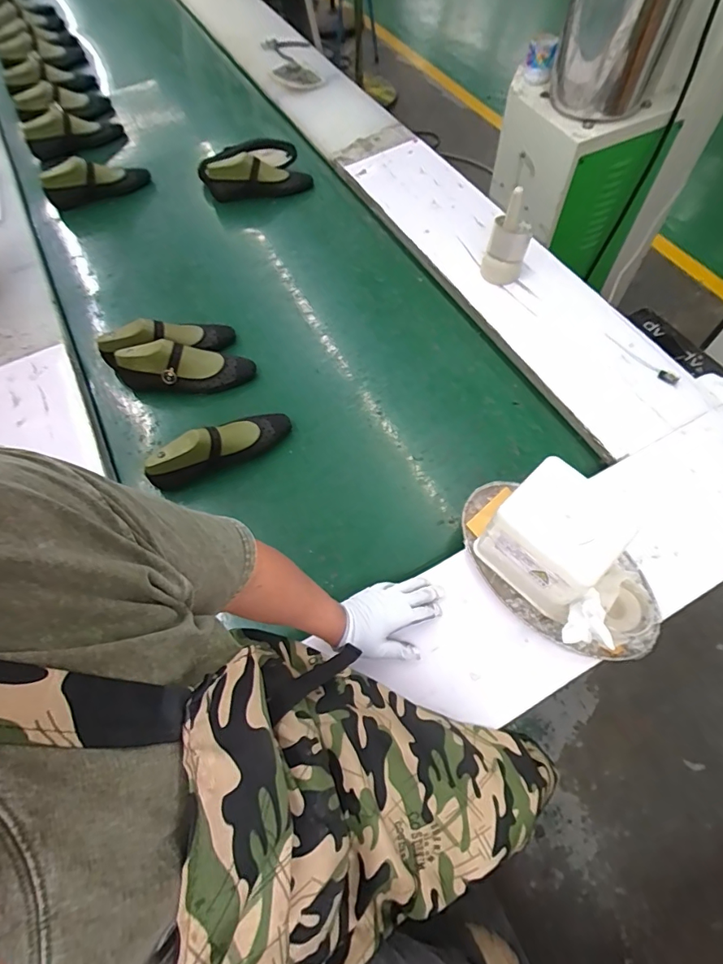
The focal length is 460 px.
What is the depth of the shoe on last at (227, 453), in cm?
90.5
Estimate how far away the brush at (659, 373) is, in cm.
93.5
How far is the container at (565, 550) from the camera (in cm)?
67.7
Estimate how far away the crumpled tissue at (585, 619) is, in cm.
61.6
